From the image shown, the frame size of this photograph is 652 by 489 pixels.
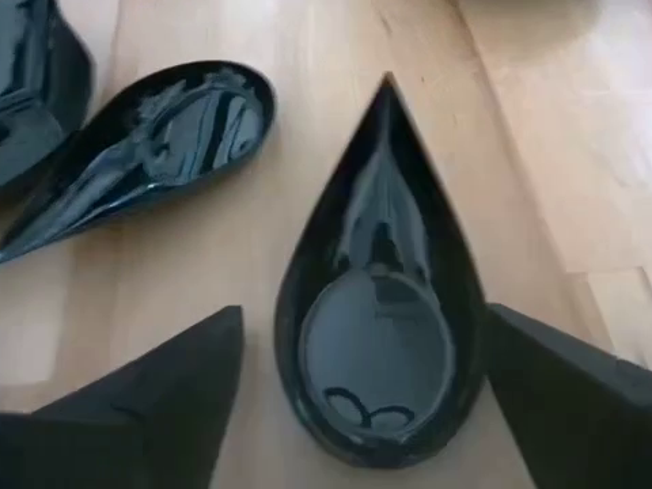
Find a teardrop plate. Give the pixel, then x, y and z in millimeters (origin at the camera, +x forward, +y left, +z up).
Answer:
(383, 299), at (101, -13, -13)

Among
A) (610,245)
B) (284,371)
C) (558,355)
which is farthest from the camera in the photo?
(610,245)

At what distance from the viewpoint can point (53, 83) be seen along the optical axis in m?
0.130

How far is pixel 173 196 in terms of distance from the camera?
12.5cm

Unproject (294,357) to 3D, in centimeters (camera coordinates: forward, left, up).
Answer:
(9.9, 0.7, -2.6)

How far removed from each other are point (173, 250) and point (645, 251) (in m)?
0.133

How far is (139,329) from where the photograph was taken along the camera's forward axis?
11.5 cm

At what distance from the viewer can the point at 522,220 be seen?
128 mm

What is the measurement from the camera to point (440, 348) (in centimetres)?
9.8

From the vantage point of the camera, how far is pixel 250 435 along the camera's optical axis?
0.102 metres

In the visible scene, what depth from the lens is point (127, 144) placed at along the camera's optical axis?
131mm

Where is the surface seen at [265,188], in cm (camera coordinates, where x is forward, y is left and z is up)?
(13.5, 1.9, 1.7)

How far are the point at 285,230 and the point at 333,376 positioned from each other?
0.156ft

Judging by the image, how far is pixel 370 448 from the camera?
9.3 centimetres

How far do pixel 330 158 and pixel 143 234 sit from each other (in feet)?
0.201

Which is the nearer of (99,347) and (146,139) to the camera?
(99,347)

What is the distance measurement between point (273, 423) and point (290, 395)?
0.010 m
